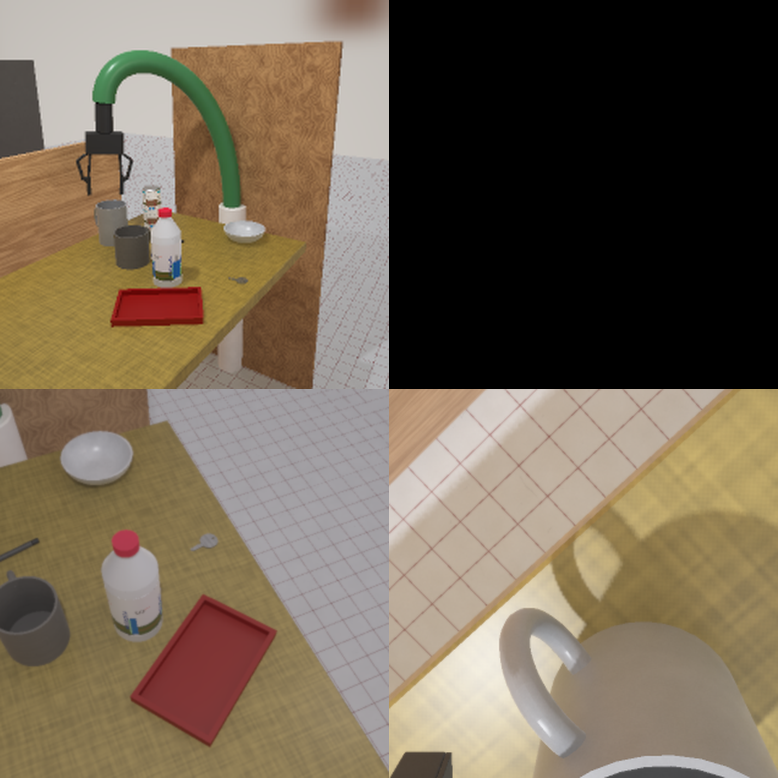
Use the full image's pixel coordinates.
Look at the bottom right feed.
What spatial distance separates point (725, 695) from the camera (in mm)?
224

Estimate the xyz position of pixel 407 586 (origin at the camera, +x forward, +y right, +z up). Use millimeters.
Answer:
(930, -256, -4)

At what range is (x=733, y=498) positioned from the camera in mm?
259

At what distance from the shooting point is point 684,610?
10.72 inches

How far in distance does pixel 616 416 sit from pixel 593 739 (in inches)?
28.51

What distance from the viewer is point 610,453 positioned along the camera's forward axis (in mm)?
870

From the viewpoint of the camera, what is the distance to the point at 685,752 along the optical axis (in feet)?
0.562

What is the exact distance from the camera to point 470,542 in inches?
35.83

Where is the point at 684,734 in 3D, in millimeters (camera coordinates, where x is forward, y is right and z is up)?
(181, 28, -41)

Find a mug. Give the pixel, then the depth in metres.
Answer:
[634,725], 0.187 metres

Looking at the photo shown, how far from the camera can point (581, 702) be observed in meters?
0.217

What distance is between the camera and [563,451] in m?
0.872
